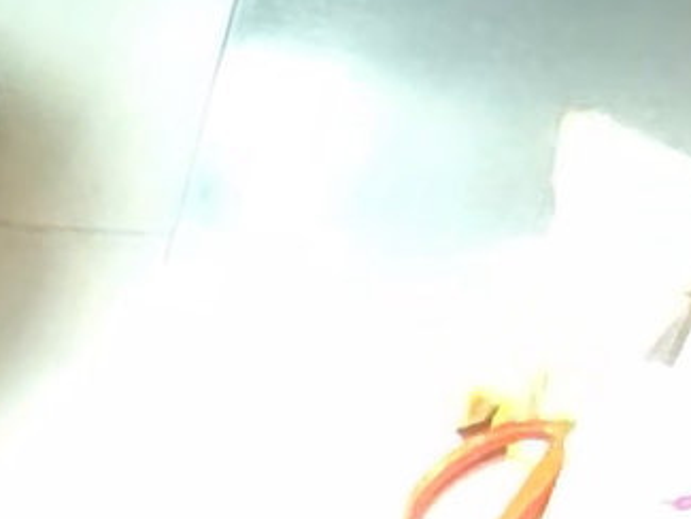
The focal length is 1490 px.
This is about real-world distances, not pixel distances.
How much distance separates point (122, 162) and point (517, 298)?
4.056 feet

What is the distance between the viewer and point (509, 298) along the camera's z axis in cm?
63.7

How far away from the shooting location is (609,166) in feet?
2.02

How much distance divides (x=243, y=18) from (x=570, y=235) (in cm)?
23.0

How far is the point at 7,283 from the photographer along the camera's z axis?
71.02 inches

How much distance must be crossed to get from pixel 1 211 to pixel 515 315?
124.6 cm

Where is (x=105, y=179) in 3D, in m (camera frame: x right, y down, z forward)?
(-0.281, -0.092, 1.771)

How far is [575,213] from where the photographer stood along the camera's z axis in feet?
2.02

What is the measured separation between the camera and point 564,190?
2.052ft

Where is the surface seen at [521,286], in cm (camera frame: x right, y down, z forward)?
(7.5, 1.1, 63.3)

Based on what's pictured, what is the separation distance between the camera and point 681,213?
583mm

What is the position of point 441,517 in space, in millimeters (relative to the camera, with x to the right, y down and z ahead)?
(36, 96, 550)

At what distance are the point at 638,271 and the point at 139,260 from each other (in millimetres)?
1265

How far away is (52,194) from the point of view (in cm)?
176.6

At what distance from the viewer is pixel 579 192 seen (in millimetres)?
619

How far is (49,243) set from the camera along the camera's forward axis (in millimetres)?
1775
